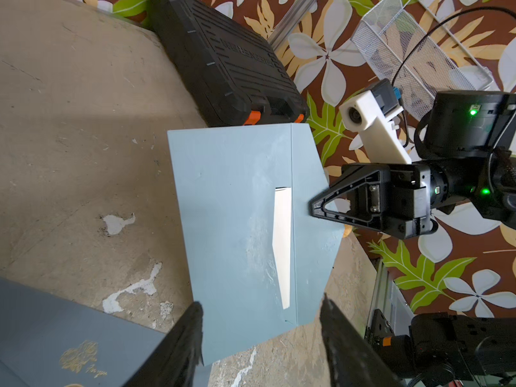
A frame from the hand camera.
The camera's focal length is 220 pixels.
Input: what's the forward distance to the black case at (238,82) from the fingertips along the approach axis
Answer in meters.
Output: 0.375
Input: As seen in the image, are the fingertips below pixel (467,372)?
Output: No
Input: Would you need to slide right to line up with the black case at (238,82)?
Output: No
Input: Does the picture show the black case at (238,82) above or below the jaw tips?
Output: Above
